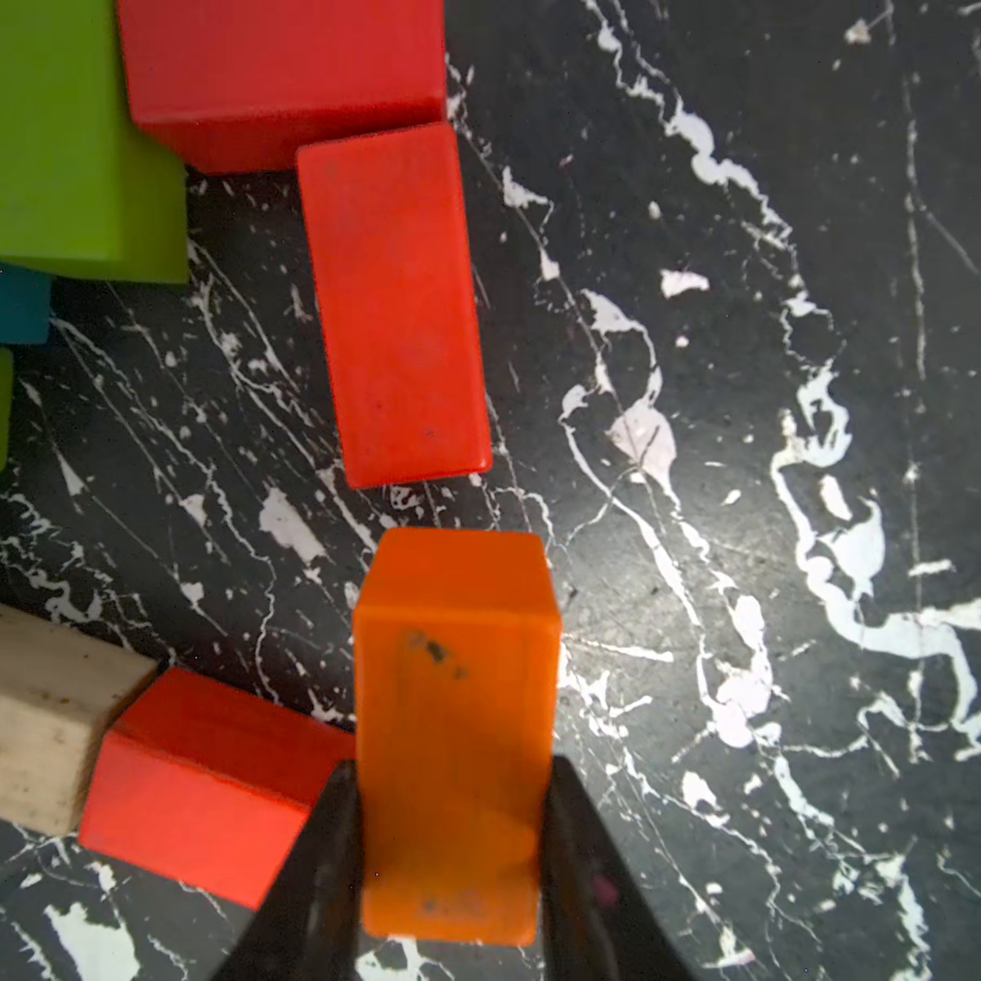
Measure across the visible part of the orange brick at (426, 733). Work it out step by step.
Real size ≈ 2.8 cm
Opposite edges: (358, 729), (552, 741)
Size in the image = √((552 - 358)² + (741 - 729)²) = 194 px
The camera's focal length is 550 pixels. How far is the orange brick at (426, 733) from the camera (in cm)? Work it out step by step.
Depth = focal length × real size / size in the image = 550 × 2.8 / 194 = 7.9 cm
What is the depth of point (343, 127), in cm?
10.2
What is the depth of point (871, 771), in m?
0.148
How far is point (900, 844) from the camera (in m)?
0.152
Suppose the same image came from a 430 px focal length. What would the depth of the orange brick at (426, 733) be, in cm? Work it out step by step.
Depth = focal length × real size / size in the image = 430 × 2.8 / 194 = 6.2 cm
